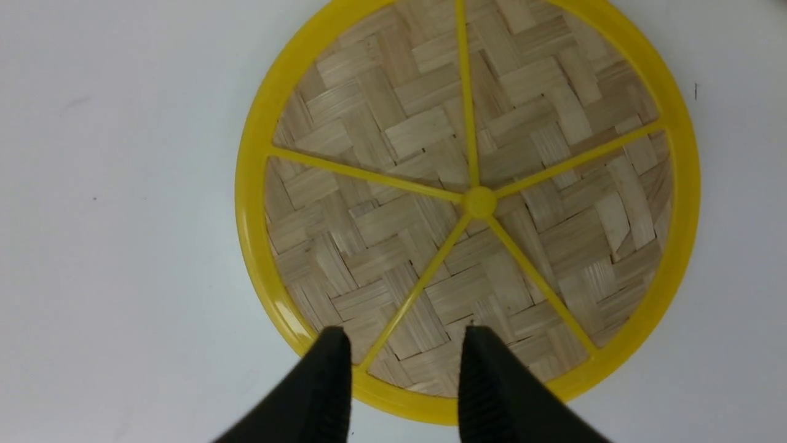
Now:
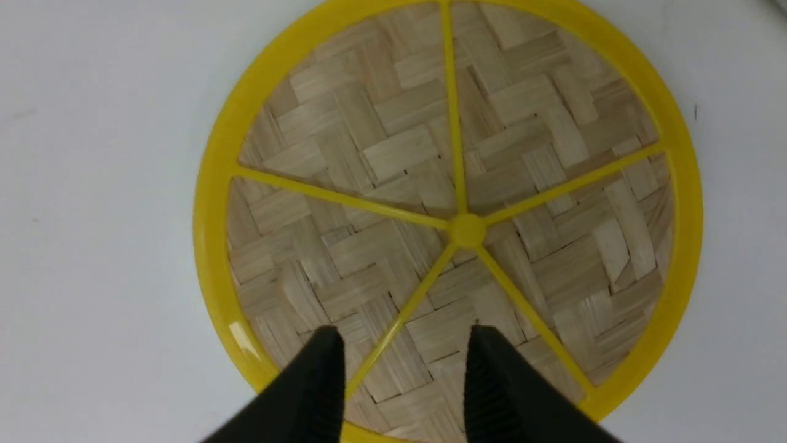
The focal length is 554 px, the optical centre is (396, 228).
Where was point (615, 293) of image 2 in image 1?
[616, 261]
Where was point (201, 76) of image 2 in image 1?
[237, 65]
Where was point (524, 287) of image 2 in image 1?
[532, 254]
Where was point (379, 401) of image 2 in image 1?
[402, 359]
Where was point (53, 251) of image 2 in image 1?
[108, 224]
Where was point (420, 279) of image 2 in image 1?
[438, 248]
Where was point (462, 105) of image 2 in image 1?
[475, 88]
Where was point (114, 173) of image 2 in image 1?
[161, 154]
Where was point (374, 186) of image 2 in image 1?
[395, 163]
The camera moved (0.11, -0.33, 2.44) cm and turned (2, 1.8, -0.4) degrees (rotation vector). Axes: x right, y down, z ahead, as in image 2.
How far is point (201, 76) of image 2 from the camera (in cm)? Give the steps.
Match in image 1: (237, 65)
Lens distortion: small
Without the rotation = (237, 65) rotated by (-2, -1.8, 0.4) degrees = (221, 83)
Disparity in x = 221 - 201 = 20 px
Pixels from centre = 221 - 396 = -175 px
Depth = (focal length · move right - pixels from centre · move ahead) / disparity = (554 · 0.11 - (-175) · 2.44) / 20 = (60.94 - (-427)) / 20 = 487.94 / 20 = 24.4 cm
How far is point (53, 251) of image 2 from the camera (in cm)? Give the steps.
Match in image 1: (108, 224)
Lens distortion: small
Without the rotation = (108, 224) rotated by (-2, -1.8, 0.4) degrees = (85, 241)
Disparity in x = 85 - 53 = 32 px
Pixels from centre = 85 - 396 = -311 px
Depth = (focal length · move right - pixels from centre · move ahead) / disparity = (554 · 0.11 - (-311) · 2.44) / 32 = (60.94 - (-758.84)) / 32 = 819.78 / 32 = 25.6 cm
